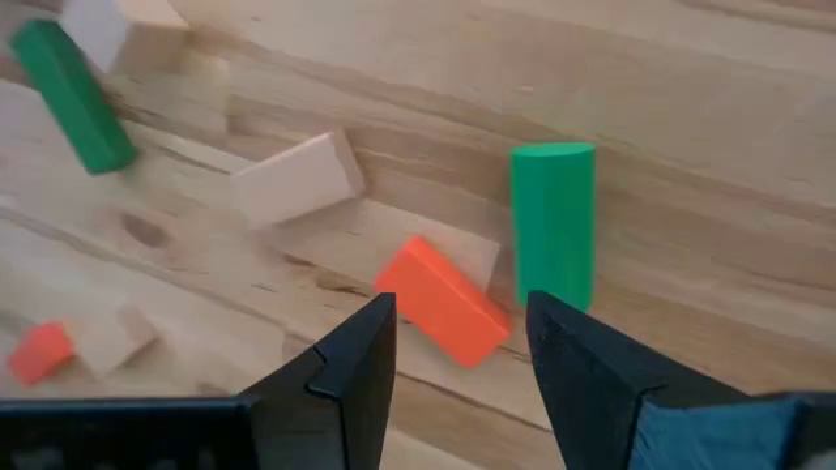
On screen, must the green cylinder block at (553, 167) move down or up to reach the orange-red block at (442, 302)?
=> Down
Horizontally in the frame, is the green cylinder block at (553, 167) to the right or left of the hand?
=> Right
